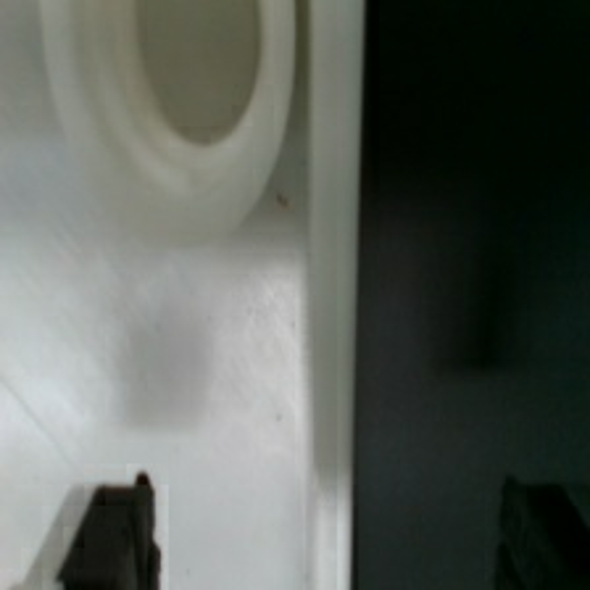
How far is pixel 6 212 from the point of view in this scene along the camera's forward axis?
0.10 m

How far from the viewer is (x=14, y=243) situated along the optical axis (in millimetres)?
106

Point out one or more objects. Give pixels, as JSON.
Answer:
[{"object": "round socket", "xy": [198, 93]}]

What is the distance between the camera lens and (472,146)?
8.6cm
